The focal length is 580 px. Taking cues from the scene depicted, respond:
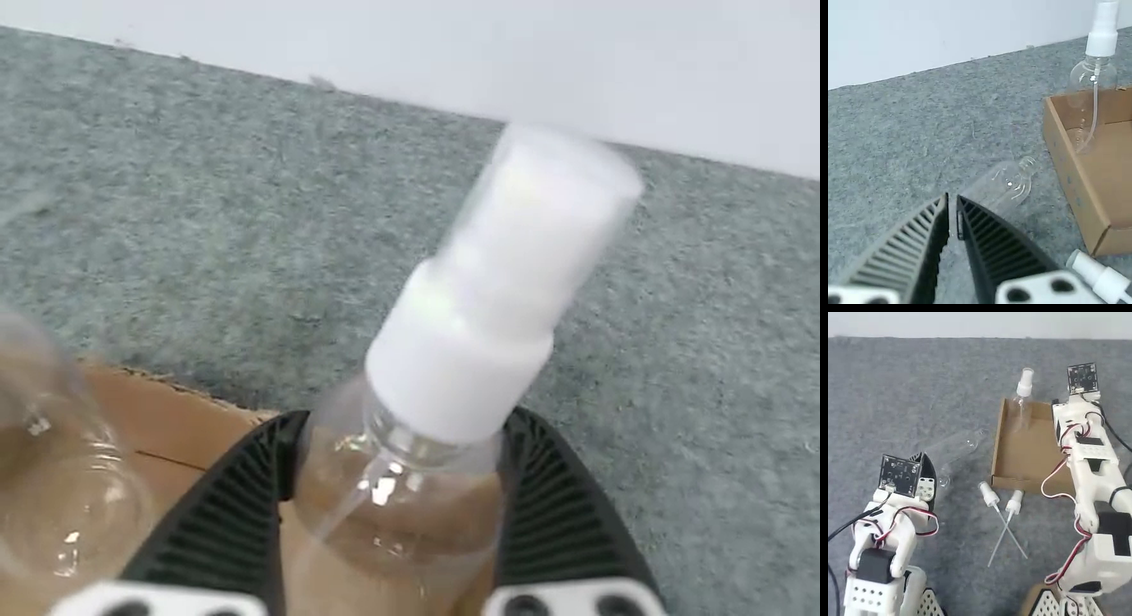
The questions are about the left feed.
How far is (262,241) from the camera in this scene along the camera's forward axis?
10.54 inches

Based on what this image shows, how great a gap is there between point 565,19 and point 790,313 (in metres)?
0.185

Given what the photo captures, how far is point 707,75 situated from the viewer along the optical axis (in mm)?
310

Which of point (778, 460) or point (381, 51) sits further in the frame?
point (381, 51)

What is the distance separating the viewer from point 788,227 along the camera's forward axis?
1.036 feet

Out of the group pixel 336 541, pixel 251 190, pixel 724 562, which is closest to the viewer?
pixel 336 541

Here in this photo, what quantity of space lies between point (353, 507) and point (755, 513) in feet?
0.603

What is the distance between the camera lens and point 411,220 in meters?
0.288

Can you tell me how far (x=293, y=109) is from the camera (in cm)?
31.6

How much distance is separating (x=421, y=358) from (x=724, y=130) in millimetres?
310

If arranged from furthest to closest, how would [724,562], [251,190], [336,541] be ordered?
[251,190] → [724,562] → [336,541]

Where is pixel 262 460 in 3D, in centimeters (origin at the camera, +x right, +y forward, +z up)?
(-2.9, 10.5, -2.8)

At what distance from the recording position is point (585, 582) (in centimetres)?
7.7

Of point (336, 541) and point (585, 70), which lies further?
point (585, 70)

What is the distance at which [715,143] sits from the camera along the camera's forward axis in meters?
0.342

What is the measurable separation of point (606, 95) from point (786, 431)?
0.197m

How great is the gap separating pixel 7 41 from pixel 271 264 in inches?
8.42

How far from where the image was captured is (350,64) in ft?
1.095

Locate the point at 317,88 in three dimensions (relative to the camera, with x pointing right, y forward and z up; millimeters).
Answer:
(-59, 331, 126)

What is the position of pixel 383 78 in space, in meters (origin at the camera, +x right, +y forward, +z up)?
(-0.022, 0.338, 0.134)

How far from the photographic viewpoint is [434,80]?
1.104 feet

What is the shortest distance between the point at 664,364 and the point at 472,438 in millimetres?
176

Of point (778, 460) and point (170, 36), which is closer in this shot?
point (778, 460)
